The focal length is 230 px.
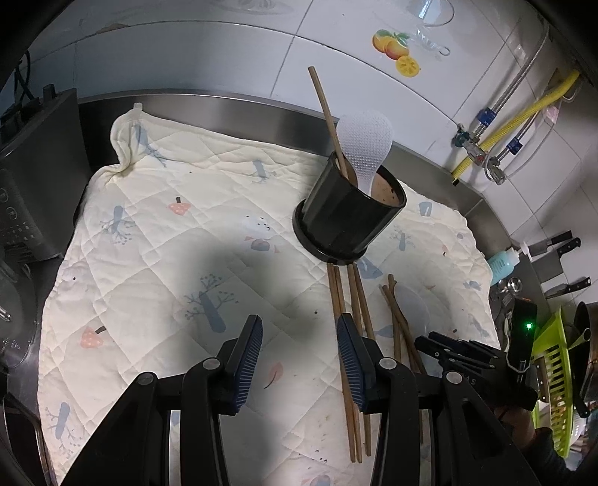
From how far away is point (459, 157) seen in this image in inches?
15.92

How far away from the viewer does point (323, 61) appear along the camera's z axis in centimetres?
23.1

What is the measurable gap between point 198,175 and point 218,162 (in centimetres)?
3.8

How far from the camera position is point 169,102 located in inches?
8.49

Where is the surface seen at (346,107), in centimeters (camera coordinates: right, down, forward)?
(7.4, -24.0, 30.1)

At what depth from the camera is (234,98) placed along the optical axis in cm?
24.1

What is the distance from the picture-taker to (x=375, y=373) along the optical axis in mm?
73

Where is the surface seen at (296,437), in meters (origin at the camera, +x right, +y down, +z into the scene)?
(-0.003, 0.166, 0.168)

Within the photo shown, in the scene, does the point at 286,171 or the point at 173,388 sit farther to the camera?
the point at 286,171

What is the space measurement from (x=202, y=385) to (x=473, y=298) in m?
0.52

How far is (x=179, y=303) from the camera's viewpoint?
19.9 centimetres

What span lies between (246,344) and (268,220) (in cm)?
22.3

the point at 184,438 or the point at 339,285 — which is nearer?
the point at 184,438

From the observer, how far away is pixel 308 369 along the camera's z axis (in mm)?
211

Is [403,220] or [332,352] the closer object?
[332,352]

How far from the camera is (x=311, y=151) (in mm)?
338

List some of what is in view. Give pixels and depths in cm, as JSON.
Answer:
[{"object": "cloth", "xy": [150, 224], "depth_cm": 22.7}, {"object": "white rice paddle", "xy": [364, 146], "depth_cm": 24.8}, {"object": "black holder", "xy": [348, 221], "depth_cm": 24.1}]

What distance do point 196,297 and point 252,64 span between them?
300 millimetres
